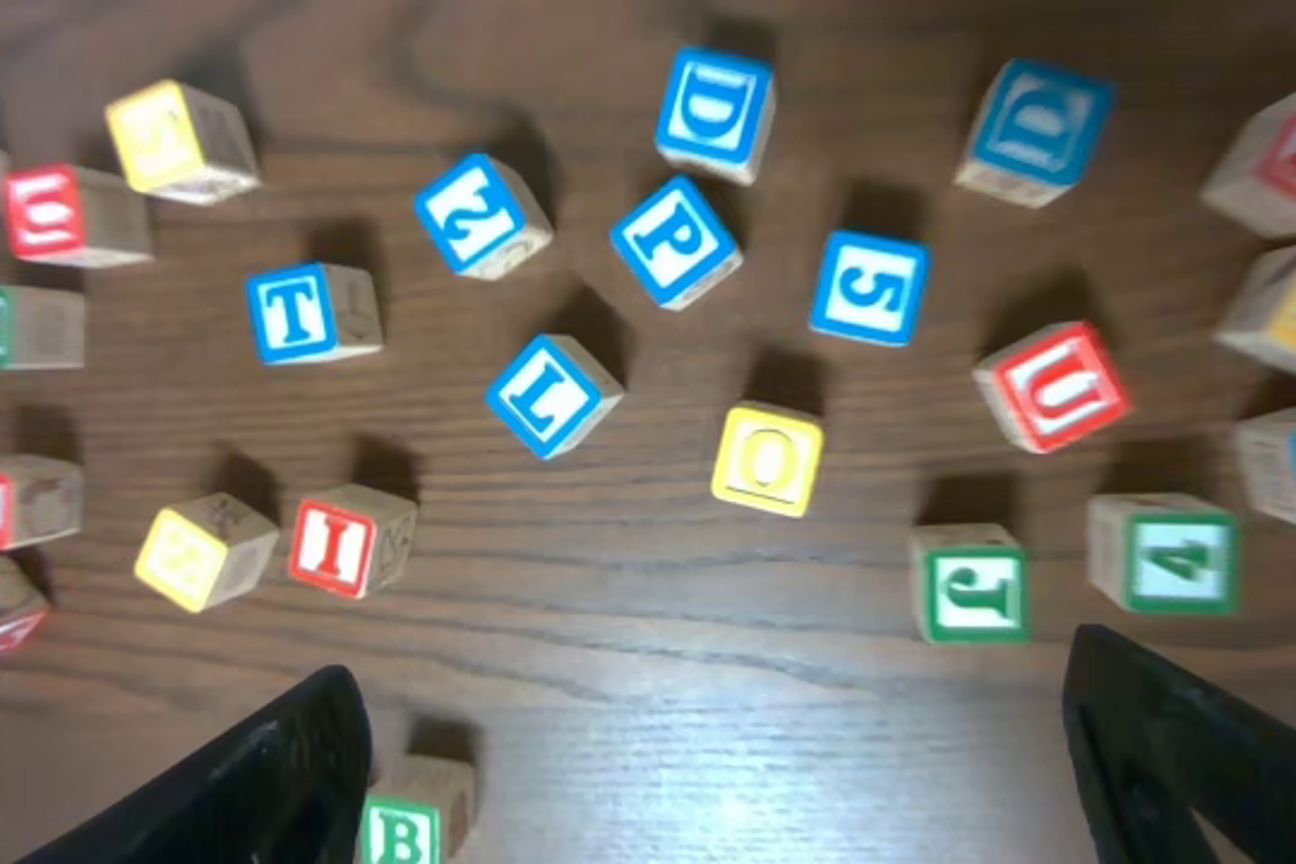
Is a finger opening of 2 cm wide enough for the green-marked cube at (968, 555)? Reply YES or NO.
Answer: NO
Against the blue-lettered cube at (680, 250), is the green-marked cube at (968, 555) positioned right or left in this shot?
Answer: Right
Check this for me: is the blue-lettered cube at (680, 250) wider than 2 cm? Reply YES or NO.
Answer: YES
